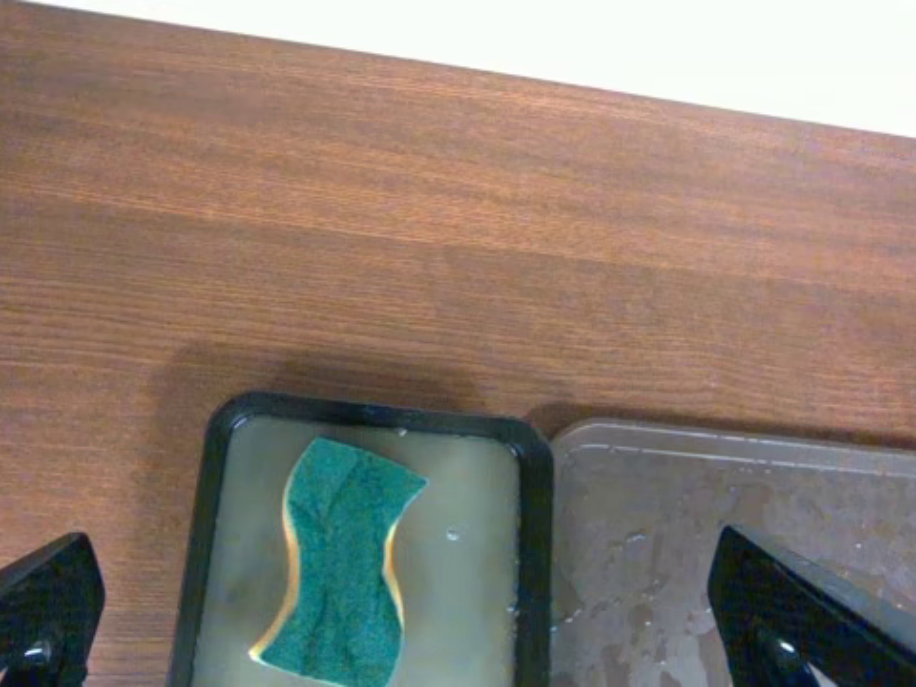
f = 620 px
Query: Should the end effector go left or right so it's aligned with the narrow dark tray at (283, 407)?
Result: Left
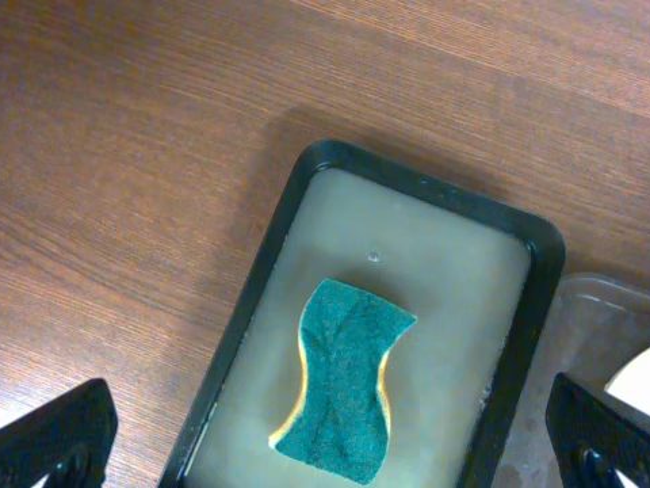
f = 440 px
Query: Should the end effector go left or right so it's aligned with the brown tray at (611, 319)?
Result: Right
